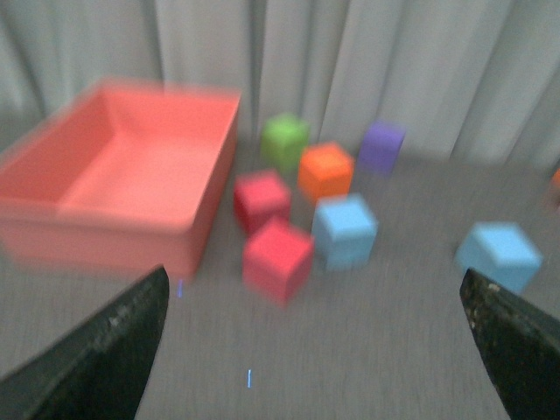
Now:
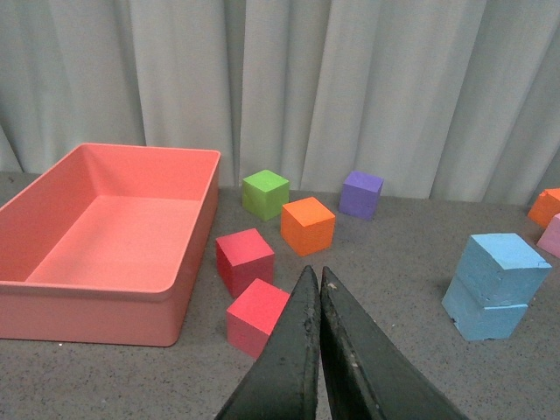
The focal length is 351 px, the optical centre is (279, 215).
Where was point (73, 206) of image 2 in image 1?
[93, 145]
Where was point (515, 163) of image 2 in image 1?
[548, 120]
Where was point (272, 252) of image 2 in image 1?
[289, 197]
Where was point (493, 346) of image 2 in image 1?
hidden
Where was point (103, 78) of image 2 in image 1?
[121, 11]
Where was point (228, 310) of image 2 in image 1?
[245, 250]
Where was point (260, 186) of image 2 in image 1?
[279, 133]
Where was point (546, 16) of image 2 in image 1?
out of view
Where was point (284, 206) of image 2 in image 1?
[303, 152]
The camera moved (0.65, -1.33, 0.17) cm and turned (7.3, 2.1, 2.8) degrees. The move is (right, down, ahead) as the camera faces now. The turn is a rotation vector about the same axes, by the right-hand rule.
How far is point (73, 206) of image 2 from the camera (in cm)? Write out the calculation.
Same point in image 1: (93, 145)
Lens distortion: small
With the camera's turn undone = (93, 145) rotated by (-7.3, -2.1, -2.8) degrees = (77, 199)
Shift in y = 199 − 206 = -7 px, too small to triangulate
Estimated depth ≈ 57.2 cm
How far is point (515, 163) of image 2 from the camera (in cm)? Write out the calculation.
Same point in image 1: (548, 120)
Lens distortion: small
With the camera's turn undone = (548, 120) rotated by (-7.3, -2.1, -2.8) degrees = (518, 157)
Shift in y = 157 − 163 = -6 px, too small to triangulate
Estimated depth ≈ 69.0 cm
